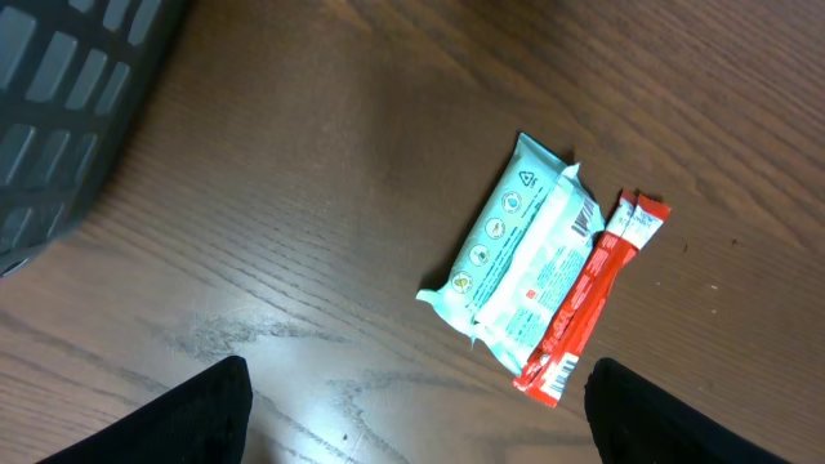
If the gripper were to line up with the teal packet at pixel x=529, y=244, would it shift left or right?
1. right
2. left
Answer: 1
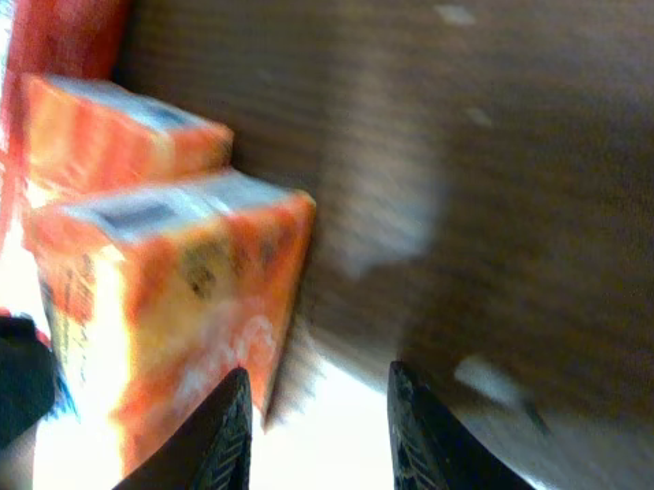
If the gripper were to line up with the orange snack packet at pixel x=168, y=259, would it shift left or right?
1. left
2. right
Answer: 1
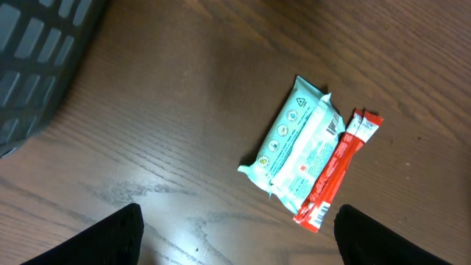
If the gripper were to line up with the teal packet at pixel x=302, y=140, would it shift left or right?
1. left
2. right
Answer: 2
